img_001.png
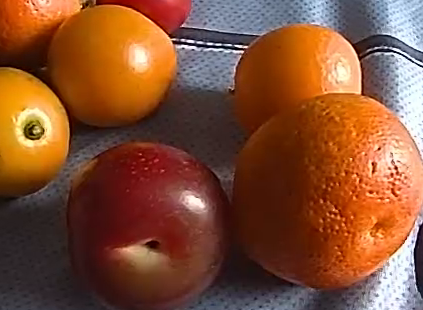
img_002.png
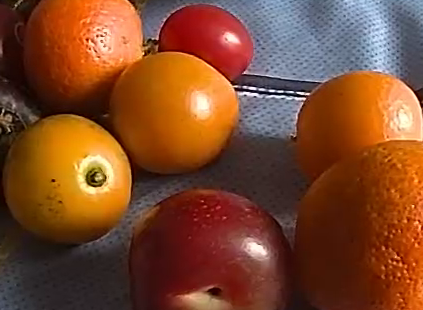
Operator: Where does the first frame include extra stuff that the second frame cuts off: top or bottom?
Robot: bottom
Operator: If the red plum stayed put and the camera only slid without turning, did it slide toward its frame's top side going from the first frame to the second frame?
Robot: yes
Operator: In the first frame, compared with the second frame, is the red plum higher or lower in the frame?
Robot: higher
